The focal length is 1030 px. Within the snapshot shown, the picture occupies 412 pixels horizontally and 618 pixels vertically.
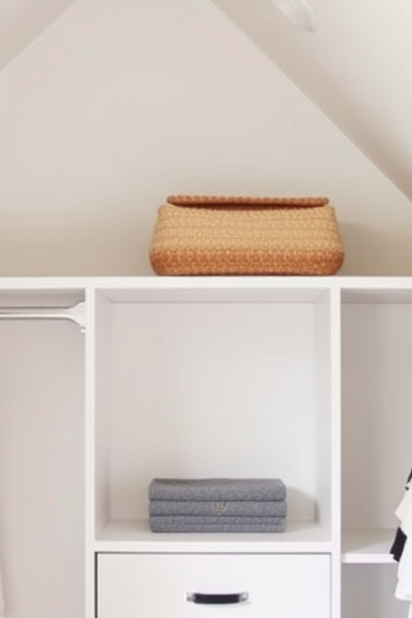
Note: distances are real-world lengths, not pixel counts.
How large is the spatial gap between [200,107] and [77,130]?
354 mm

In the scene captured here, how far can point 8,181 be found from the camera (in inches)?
117

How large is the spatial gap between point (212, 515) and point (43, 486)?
1.87ft

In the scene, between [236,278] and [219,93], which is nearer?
[236,278]

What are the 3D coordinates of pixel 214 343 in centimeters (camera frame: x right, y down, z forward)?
(2, 10, 296)

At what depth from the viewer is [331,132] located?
3019 millimetres

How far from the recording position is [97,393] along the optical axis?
2620 millimetres

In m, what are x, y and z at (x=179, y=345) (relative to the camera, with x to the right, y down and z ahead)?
(-0.08, 0.11, 2.96)

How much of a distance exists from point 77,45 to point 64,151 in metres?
0.29

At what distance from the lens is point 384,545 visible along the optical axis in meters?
2.66

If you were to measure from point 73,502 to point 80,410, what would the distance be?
27 cm

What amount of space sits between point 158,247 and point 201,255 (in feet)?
0.38

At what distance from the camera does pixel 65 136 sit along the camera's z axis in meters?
3.00

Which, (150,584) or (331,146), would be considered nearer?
(150,584)

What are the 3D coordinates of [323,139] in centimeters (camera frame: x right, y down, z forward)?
(33, -47, 302)

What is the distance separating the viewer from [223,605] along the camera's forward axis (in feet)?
8.16

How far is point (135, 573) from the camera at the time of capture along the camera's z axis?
250cm

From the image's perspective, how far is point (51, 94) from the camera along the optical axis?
300 centimetres

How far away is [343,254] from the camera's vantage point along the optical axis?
2.66 metres

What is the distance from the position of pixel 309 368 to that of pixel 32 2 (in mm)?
1211

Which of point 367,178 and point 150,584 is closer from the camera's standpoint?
point 150,584
